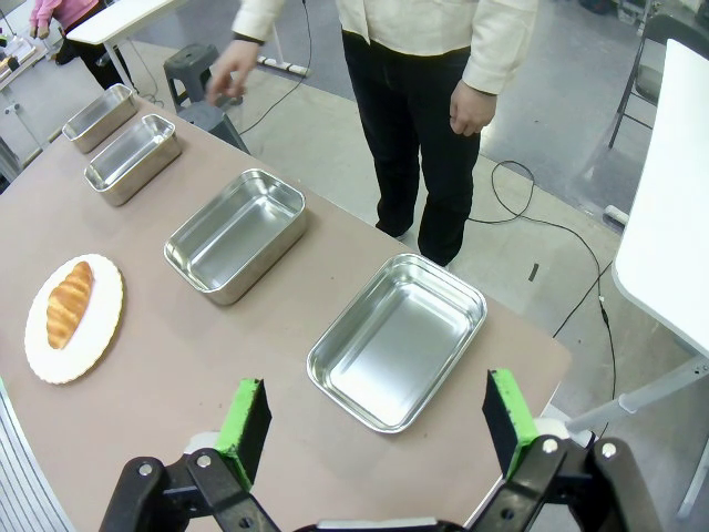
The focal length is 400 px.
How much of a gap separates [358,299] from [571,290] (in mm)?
1272

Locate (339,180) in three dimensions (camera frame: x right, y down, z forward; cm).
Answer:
(-7.4, -43.9, 184.2)

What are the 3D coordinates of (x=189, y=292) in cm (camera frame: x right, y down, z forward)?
(-23.1, 2.5, 52.7)

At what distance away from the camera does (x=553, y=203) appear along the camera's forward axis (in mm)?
1609

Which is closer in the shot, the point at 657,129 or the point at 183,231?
the point at 183,231

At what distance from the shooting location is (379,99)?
36.71 inches

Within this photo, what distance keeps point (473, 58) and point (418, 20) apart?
0.401ft

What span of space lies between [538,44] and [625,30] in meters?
1.156

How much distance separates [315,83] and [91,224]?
77.90 inches

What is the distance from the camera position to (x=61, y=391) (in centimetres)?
46.5

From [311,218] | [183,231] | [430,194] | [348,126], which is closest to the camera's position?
[183,231]

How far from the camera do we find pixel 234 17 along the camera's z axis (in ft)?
9.980

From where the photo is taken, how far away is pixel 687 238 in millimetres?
490

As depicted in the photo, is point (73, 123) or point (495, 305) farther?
point (73, 123)

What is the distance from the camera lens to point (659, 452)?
1020 mm

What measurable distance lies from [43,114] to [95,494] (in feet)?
11.673

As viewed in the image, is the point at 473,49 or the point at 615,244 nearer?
the point at 473,49

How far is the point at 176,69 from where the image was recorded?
1.761 metres

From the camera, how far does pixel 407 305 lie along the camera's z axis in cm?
48.4

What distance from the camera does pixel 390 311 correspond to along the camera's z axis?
0.480 m

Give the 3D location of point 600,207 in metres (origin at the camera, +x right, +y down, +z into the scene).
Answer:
(1.116, -0.300, 1.568)

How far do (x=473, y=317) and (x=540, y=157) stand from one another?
164.3 cm

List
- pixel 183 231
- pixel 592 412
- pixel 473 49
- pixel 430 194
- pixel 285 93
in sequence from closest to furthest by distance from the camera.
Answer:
pixel 183 231, pixel 473 49, pixel 592 412, pixel 430 194, pixel 285 93
